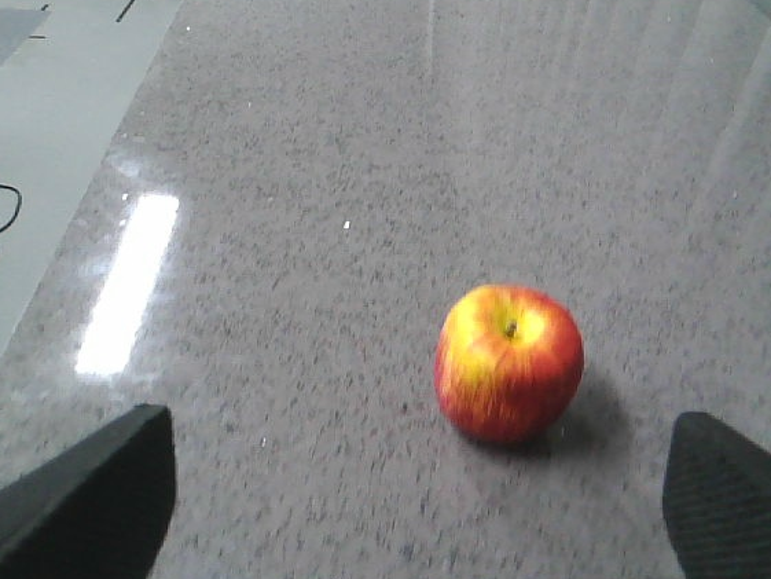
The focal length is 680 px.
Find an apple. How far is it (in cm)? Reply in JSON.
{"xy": [509, 356], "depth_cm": 30.2}
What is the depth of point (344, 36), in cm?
69.7
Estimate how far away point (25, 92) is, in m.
2.31
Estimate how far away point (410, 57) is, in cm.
67.0
